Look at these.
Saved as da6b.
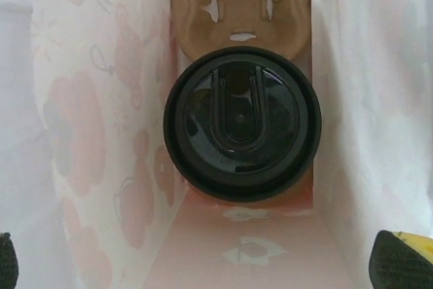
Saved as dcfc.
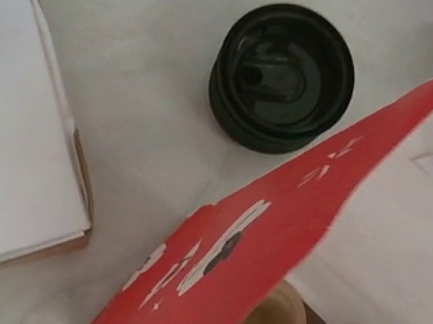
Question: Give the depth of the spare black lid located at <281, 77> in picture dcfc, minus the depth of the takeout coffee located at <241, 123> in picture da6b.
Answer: 15.2 cm

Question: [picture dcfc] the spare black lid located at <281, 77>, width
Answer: 8.9 cm

